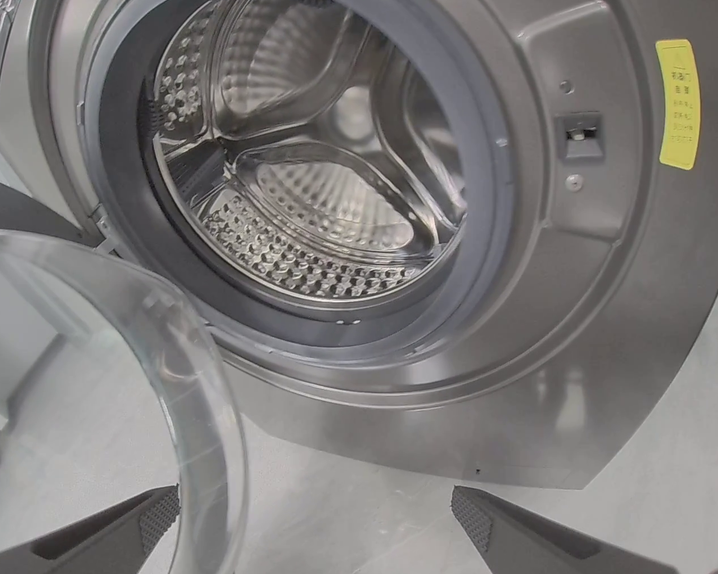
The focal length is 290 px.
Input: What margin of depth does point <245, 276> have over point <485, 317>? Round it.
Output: Roughly 16 cm
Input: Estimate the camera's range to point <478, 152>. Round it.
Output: Roughly 13 cm
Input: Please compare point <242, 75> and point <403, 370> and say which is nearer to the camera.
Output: Point <403, 370>
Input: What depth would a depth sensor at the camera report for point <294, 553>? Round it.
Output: Roughly 36 cm
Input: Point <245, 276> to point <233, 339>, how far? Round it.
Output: Roughly 8 cm
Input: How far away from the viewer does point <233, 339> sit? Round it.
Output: Roughly 31 cm
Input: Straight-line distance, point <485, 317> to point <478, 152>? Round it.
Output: Roughly 10 cm
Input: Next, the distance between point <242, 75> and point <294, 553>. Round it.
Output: Roughly 80 cm
